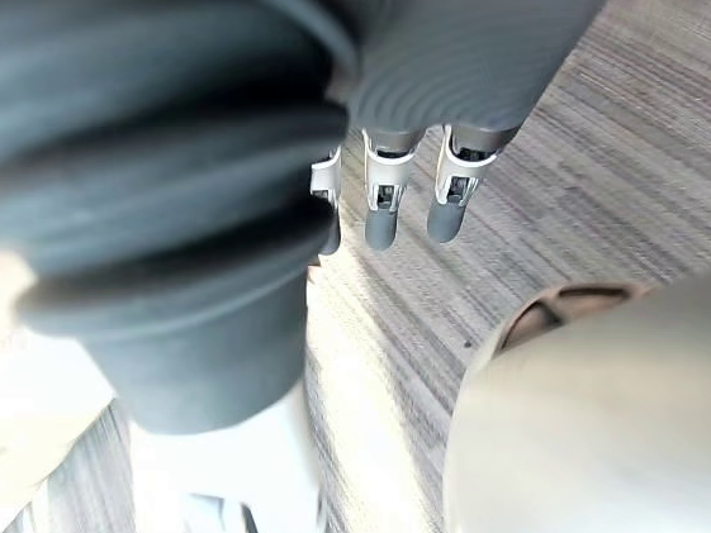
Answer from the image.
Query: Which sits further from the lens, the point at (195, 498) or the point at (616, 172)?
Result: The farther one is the point at (616, 172).
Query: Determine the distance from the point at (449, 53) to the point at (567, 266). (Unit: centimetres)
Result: About 51.3 centimeters apart.
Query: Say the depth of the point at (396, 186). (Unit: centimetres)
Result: The camera is 16.6 centimeters from the point at (396, 186).
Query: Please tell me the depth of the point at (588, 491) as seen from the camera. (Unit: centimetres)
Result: Estimated at 9.6 centimeters.
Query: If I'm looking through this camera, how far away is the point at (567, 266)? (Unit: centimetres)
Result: Looks like 51.1 centimeters.
